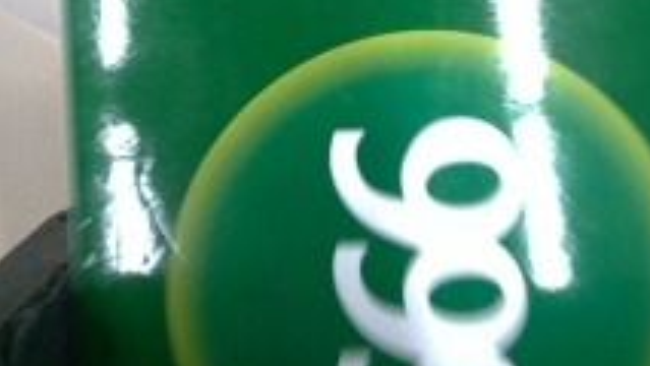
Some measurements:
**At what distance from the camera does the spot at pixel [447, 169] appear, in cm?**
6.6 cm.

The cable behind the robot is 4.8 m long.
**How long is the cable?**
The cable is 4.8 m long.

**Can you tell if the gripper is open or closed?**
No, not enough of the gripper is visible to tell whether it's open or closed.

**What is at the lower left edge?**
It is a dark, blackish object that is only partly in view.

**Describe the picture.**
A close-up of a shiny green surface with a yellow-green ringed circle and white sideways characters, with a dark object and a pale beige area at the left.

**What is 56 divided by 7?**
It's 8.

